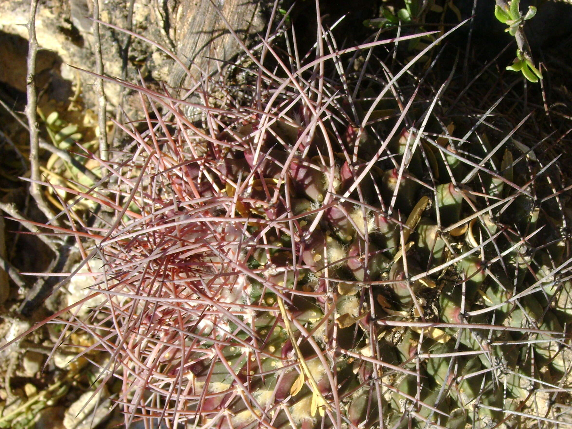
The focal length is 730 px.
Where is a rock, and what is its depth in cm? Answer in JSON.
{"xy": [85, 408], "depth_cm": 24.6}
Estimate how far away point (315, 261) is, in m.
0.152
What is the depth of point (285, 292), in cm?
14.9
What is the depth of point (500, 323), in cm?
16.6
